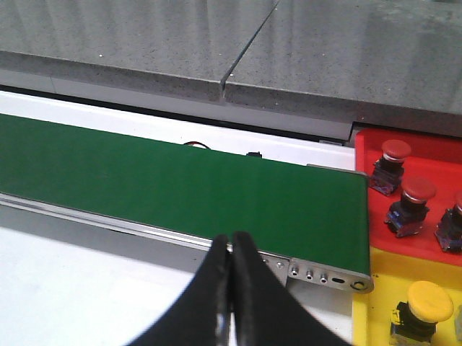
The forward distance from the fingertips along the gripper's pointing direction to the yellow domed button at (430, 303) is 15.5 cm.
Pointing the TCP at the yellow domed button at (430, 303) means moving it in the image down.
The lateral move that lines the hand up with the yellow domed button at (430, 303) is 17.2 cm to the right.
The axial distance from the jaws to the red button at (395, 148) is 36.4 cm.
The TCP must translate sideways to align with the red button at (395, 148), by 21.9 cm to the right.
